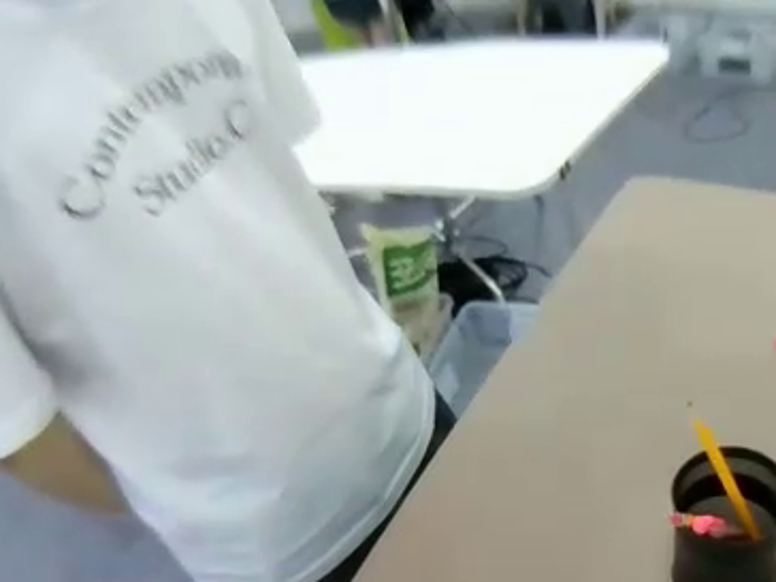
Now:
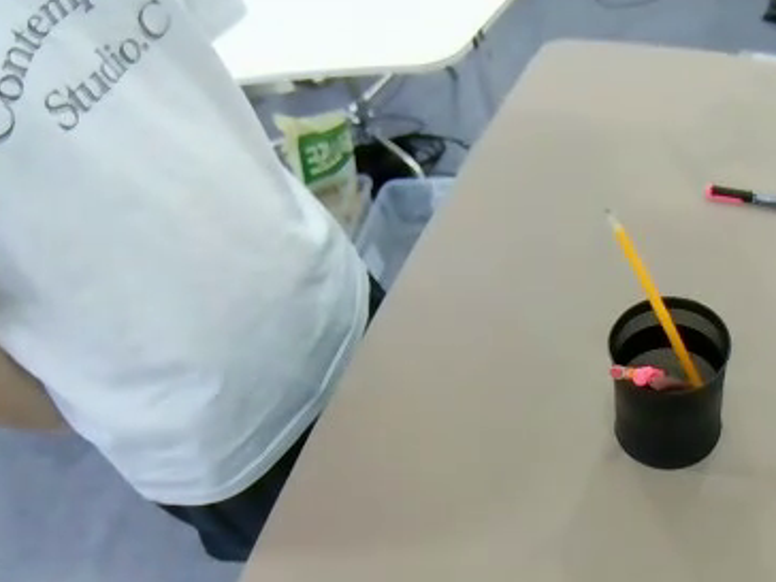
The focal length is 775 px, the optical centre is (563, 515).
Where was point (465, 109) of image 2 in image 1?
[549, 237]
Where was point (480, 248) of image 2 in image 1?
[552, 380]
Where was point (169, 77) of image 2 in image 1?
[252, 176]
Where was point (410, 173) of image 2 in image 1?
[491, 296]
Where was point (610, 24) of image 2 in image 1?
[694, 160]
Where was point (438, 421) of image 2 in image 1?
[497, 548]
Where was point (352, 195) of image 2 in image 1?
[433, 312]
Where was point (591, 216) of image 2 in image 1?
[663, 356]
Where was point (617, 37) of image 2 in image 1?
[699, 173]
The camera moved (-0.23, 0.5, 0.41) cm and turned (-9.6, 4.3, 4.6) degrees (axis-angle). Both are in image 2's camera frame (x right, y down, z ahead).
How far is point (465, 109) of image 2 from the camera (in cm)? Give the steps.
In image 1: (549, 237)
Lens distortion: too large to triangulate
Depth by eye ≈ 230.1 cm
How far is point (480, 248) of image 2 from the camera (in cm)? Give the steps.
In image 1: (552, 380)
Lens distortion: too large to triangulate
Depth by eye ≈ 70.1 cm
